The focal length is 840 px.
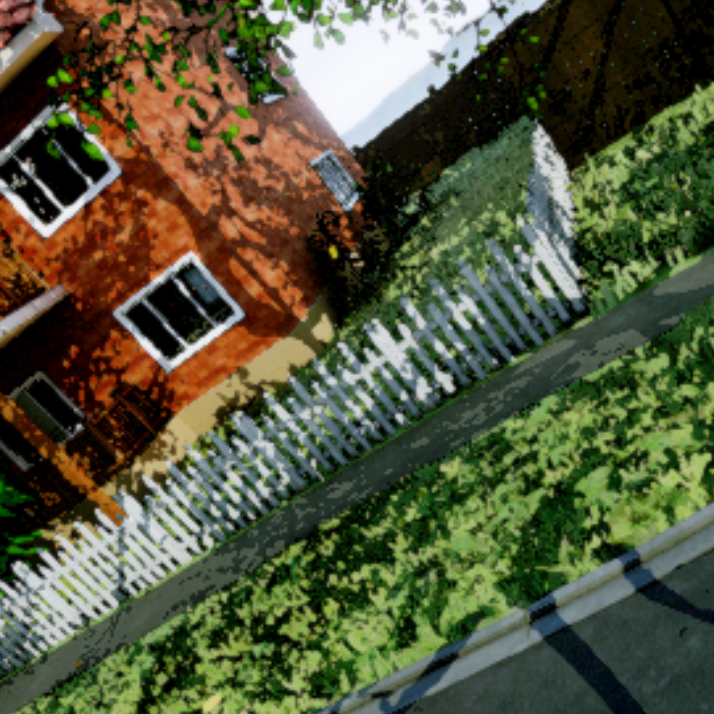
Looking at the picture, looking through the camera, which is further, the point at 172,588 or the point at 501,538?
the point at 172,588

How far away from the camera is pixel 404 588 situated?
21.4 feet

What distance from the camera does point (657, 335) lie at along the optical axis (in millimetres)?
7169

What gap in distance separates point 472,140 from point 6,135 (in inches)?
639

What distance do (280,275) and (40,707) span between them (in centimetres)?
868

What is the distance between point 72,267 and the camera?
15.9 metres

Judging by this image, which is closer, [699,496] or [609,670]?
[609,670]

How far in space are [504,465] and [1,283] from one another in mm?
10902

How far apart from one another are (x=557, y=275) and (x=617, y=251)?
130 cm

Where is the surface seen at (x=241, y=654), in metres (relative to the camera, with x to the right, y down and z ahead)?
(-0.99, 2.68, 7.54)

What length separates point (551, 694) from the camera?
4376mm

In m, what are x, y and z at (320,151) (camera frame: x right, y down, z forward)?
(-0.74, -5.03, 22.04)

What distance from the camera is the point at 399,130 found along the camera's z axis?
28301 mm

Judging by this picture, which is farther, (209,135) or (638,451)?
(209,135)

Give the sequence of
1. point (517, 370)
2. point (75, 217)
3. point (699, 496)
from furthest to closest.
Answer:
point (75, 217)
point (517, 370)
point (699, 496)

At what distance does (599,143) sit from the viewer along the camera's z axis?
48.4ft

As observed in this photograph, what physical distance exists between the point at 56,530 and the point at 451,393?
938 cm

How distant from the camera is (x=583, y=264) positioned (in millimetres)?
9987

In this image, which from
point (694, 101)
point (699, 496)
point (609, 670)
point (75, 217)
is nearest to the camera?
point (609, 670)

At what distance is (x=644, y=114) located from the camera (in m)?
14.4

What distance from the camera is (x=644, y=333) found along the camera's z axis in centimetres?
740

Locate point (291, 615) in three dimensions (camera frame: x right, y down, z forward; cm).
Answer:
(-55, 232, 749)

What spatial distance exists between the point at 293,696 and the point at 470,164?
21237mm
